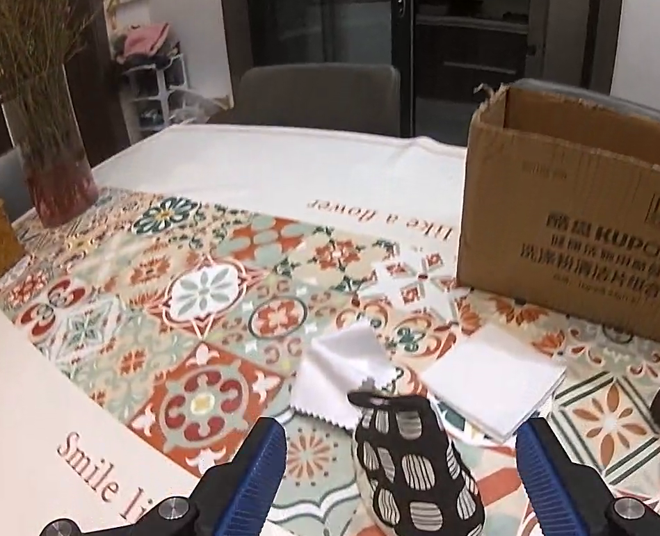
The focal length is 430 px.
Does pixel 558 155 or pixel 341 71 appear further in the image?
pixel 341 71

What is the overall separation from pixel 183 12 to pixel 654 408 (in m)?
2.229

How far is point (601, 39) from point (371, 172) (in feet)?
3.390

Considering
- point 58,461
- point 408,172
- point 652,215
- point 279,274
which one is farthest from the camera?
point 408,172

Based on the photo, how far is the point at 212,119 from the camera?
182.3cm

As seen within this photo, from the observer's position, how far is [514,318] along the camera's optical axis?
325mm

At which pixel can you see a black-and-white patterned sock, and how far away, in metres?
[415,484], 0.175 metres

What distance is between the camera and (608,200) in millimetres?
244

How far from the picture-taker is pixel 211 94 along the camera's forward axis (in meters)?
1.930

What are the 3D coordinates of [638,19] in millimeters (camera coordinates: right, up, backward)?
(867, 797, -874)

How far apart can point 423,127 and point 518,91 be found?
2594 mm

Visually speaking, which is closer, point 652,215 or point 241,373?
point 652,215

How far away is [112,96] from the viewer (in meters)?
1.855

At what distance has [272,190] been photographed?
56.9cm

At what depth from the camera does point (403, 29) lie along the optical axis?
4.614 ft

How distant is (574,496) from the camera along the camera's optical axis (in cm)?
6.9

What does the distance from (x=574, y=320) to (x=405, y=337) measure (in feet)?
0.480

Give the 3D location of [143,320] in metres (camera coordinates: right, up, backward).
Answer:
(-0.180, -0.045, -0.380)
